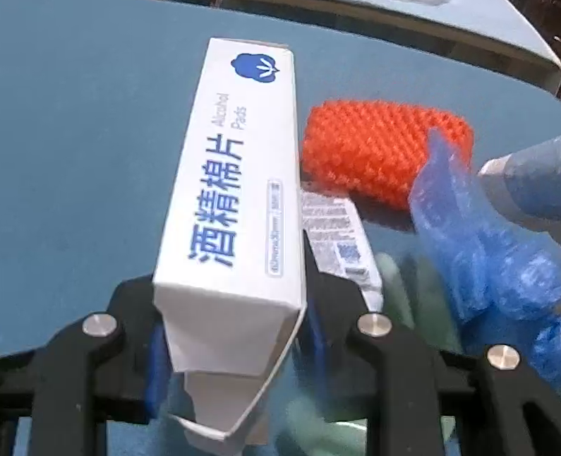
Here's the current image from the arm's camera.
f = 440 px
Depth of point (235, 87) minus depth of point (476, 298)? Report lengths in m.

About -0.030 m

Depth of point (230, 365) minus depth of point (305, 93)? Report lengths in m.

About -0.247 m

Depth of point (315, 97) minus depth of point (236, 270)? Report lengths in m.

About 0.246 m

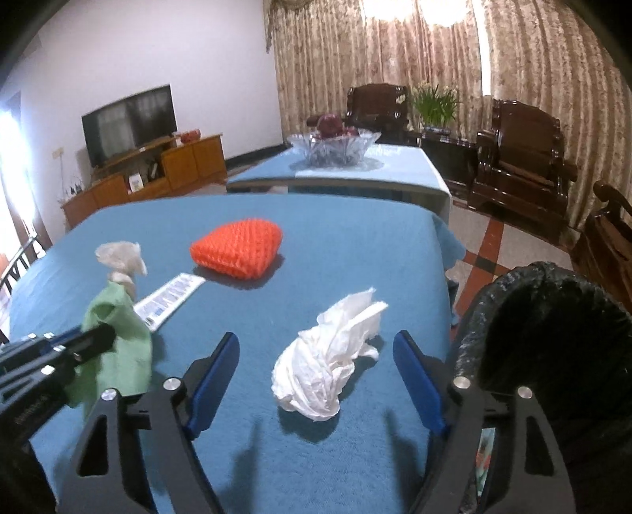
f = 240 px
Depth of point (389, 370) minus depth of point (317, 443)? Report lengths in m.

About 0.037 m

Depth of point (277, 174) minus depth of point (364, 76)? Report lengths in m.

About -1.565 m

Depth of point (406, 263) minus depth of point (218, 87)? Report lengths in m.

About -2.185 m

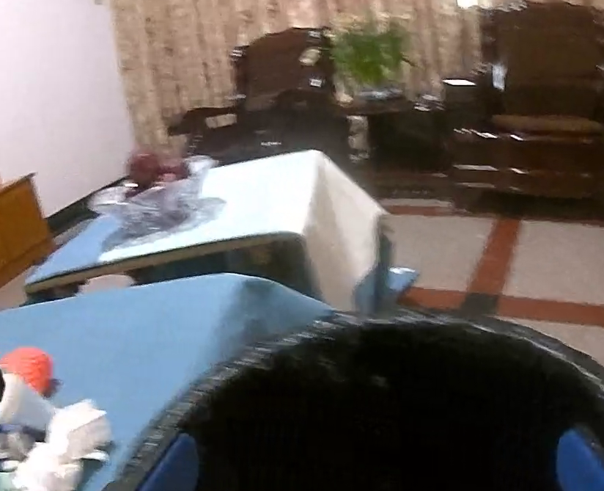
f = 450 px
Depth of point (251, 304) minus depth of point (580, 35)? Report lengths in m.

About -1.254 m

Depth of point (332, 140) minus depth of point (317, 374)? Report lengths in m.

About 2.223 m

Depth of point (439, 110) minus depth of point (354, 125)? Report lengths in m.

About -0.546 m

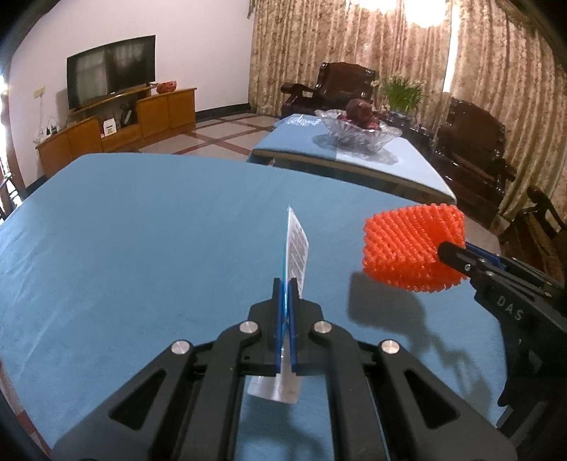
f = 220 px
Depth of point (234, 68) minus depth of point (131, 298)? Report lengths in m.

About 2.579 m

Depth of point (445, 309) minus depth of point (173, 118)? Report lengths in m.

About -2.005 m

